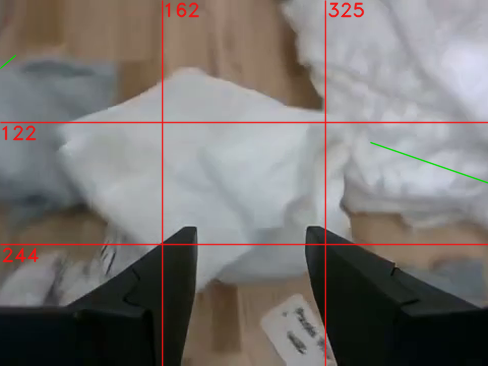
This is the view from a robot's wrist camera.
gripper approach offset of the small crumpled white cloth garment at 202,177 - 4.5 inches
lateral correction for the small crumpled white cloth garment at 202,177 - 1.0 inches left
